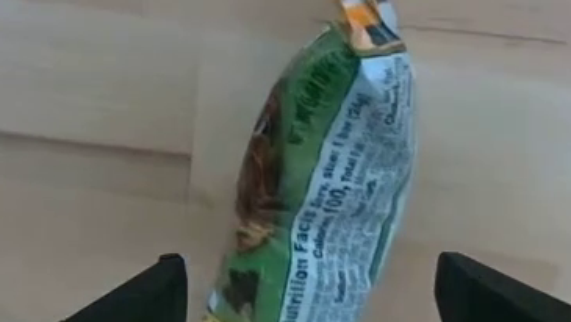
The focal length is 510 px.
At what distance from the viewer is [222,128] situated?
0.124 m

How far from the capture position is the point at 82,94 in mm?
123

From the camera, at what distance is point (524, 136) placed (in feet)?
0.400

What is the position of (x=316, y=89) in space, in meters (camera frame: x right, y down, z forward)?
(0.006, -0.013, 0.098)

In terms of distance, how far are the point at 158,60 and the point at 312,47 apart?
0.134ft

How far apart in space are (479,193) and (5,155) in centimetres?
11.9

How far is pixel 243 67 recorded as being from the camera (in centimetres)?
12.1

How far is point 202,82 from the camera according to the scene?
0.122 m

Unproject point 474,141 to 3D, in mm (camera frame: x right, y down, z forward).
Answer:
(45, -5, 122)

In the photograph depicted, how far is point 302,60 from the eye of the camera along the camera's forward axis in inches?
3.94

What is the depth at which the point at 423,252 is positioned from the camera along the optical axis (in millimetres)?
129

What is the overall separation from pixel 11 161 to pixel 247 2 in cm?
7.2

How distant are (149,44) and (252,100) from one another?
0.027m

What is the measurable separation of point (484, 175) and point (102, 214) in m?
0.096

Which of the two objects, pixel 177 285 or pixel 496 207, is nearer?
pixel 177 285

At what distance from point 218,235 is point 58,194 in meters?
0.042

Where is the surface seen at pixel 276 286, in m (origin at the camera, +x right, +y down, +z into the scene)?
(-0.002, 0.028, 0.112)

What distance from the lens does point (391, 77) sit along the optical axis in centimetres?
9.6

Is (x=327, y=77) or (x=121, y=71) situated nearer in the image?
(x=327, y=77)

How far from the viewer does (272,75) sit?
12.1cm

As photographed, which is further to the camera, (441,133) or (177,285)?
(441,133)
